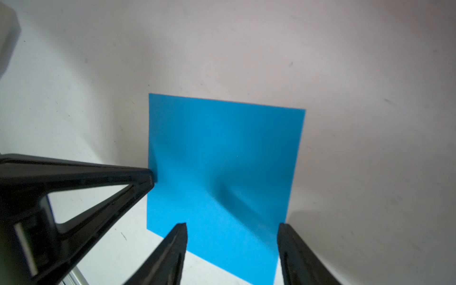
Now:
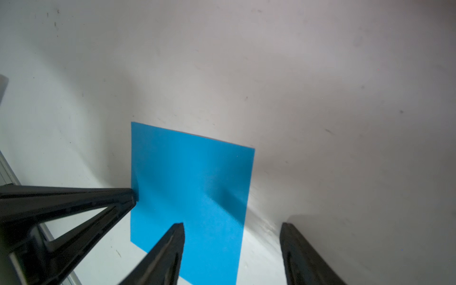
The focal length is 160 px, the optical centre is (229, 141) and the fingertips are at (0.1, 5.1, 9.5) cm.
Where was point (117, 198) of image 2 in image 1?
[135, 176]
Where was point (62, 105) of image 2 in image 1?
[59, 73]
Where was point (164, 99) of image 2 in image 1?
[189, 65]
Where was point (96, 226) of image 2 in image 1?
[111, 207]
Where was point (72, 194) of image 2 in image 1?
[86, 167]
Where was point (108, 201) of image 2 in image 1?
[126, 178]
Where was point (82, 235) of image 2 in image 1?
[96, 216]
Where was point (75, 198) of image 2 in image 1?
[90, 170]
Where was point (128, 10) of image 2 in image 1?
out of view
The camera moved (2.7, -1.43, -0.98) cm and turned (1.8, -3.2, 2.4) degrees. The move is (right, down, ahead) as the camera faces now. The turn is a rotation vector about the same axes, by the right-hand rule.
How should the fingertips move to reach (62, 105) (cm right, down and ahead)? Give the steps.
Match in image 1: (59, 73)
Lens distortion: small, but non-square pixels can throw off triangulation
Depth by eye ≈ 19.3 cm
Right of the camera ≈ -20.2 cm
Down from the camera ≈ -4.1 cm
From the fingertips = (right, down, depth) − fingertips = (-20.2, -4.1, 19.3) − (0.1, 5.1, 9.5) = (-20.3, -9.2, 9.8) cm
Between the fingers? no
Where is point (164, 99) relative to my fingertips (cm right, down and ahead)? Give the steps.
Match in image 1: (189, 65)
Lens distortion: small
Corrected for the turn = (189, 65) rotated by (-1.8, 3.2, -2.4) degrees = (196, 73)
Disparity in x = 196 − 164 = 32 px
Pixels from centre = 196 − 229 = -33 px
Depth = (focal length × move right − pixels from centre × move ahead) / disparity = (160 × 2.7 − (-33) × (-0.98)) / 32 = (432 − 32.34) / 32 = 399.66 / 32 = 12.5 cm
Right of the camera ≈ -5.1 cm
Down from the camera ≈ -3.1 cm
From the fingertips = (right, down, depth) − fingertips = (-5.1, -3.1, 12.5) − (0.1, 5.1, 9.5) = (-5.2, -8.2, 3.0) cm
Between the fingers? no
